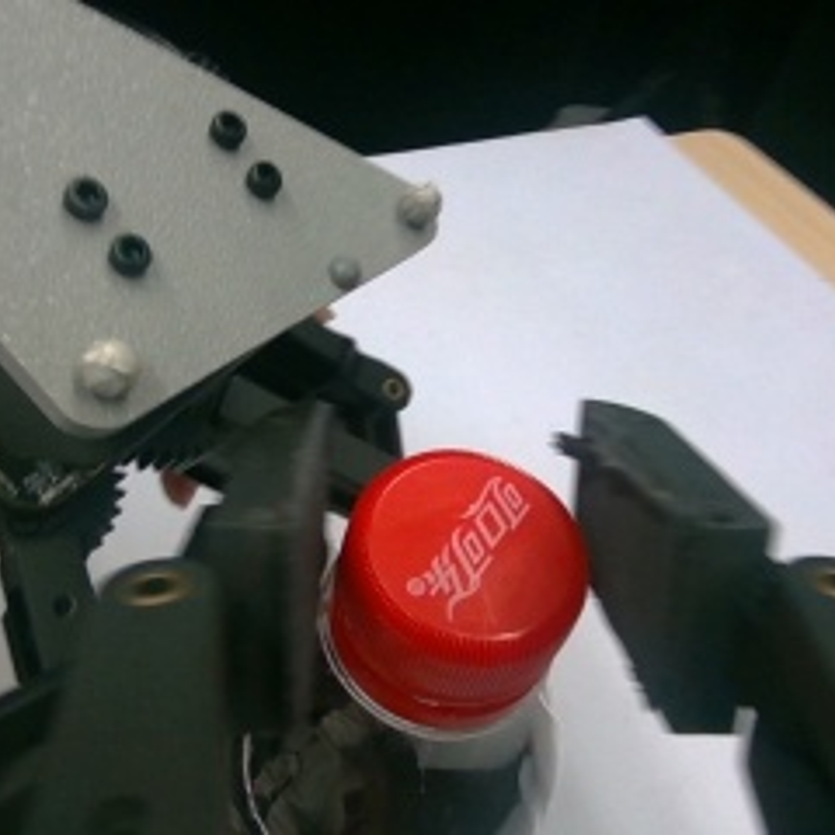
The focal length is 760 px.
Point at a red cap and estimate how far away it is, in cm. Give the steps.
Position in the image: (460, 586)
Edges: (386, 722), (514, 467)
Span in the image = sqrt((514 - 386)^2 + (722 - 467)^2) = 285 px
Real span: about 3.4 cm
Depth = focal length * real span / span in the image = 760 * 3.4 / 285 = 9.1 cm
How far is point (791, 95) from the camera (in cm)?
137.6
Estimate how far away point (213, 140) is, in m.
0.091
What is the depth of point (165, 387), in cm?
8.3
